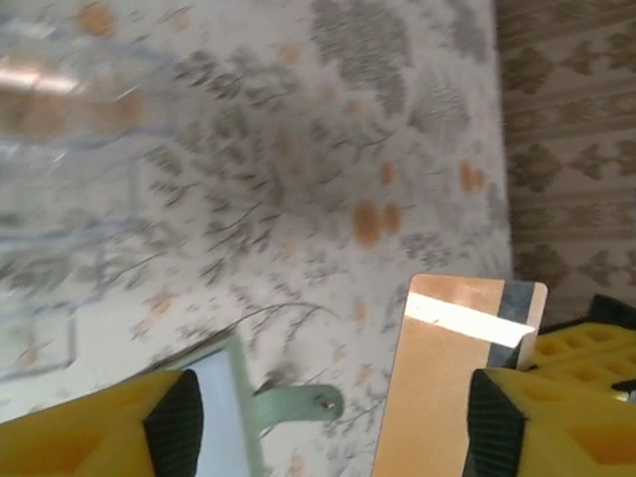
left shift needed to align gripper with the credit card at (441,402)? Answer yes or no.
no
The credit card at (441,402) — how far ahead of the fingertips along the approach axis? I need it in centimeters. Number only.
6.1
